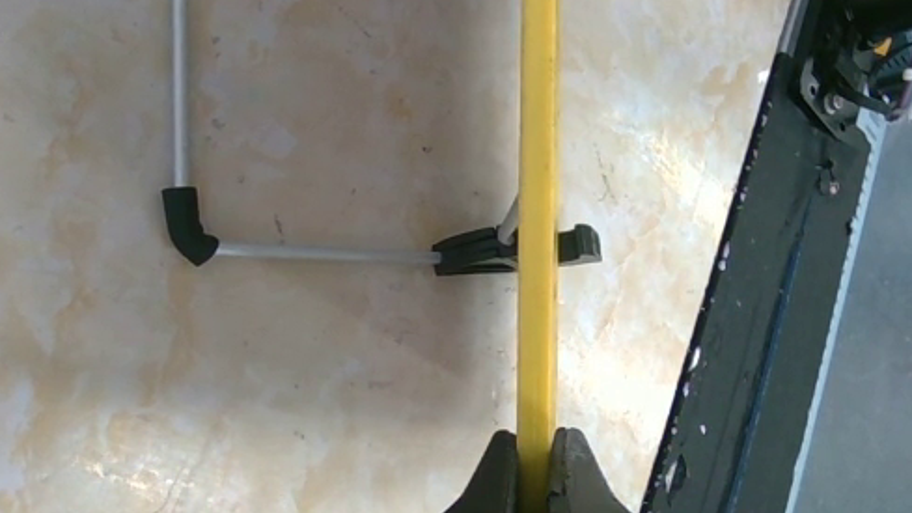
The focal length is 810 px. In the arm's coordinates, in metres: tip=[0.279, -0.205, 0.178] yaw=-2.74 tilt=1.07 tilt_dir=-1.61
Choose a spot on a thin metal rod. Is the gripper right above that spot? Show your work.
Thin metal rod: at (181, 181)
Spot straight below the gripper: (240, 418)
Offset right in the image ≈ -0.024 m
Offset up in the image ≈ 0.077 m
Image right, in the arm's axes = (cos(yaw), sin(yaw)) = (cos(-2.74), sin(-2.74)) = (-0.920, -0.391)
Image up, in the arm's axes = (-sin(yaw), cos(yaw)) = (0.391, -0.920)
Move = offset right · image right + offset up · image up = -0.024 · (-0.920, -0.391) + 0.077 · (0.391, -0.920) = (0.052, -0.061) m
Goal = tip + move = (0.279, -0.205) + (0.052, -0.061) = (0.331, -0.266) m
Length of the move = √(0.052² + (-0.061)²) = 0.080 m
Lined up (within 0.02 m)? 0.080 ≥ 0.02, so no
